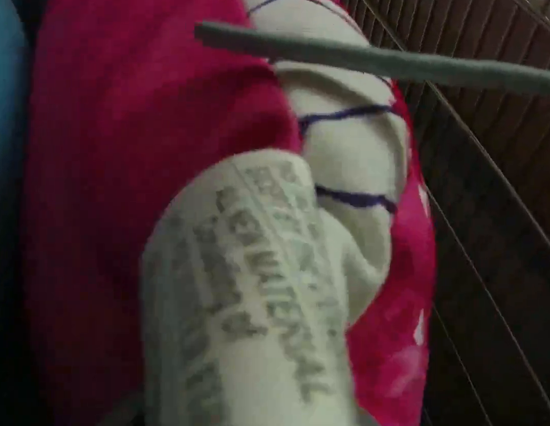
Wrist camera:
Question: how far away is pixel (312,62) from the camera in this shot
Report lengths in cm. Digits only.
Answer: 10

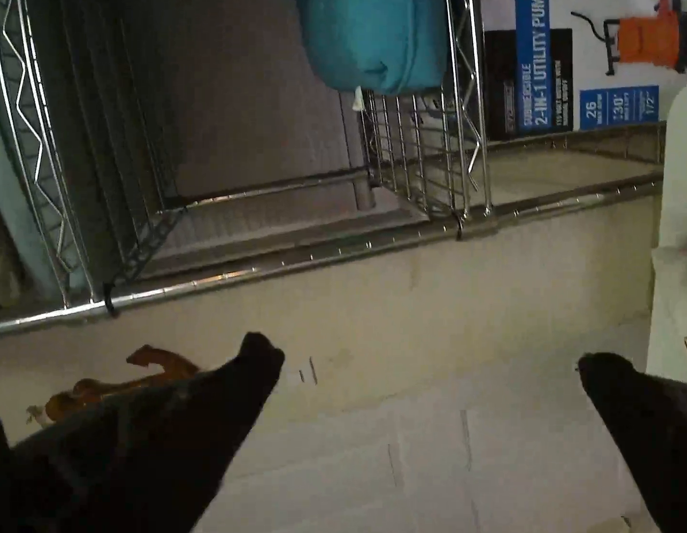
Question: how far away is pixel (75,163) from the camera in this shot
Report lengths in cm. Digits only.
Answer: 46

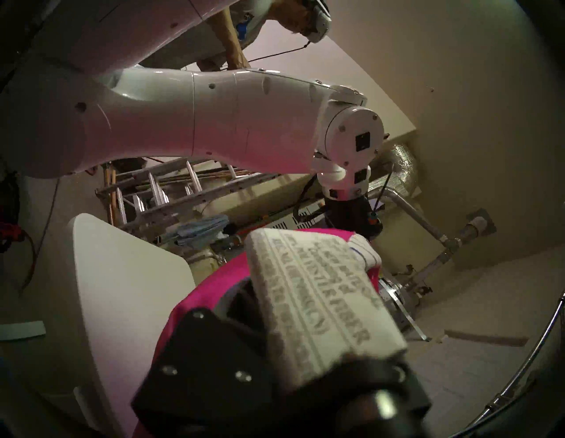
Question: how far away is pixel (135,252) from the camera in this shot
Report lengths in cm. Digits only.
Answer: 46

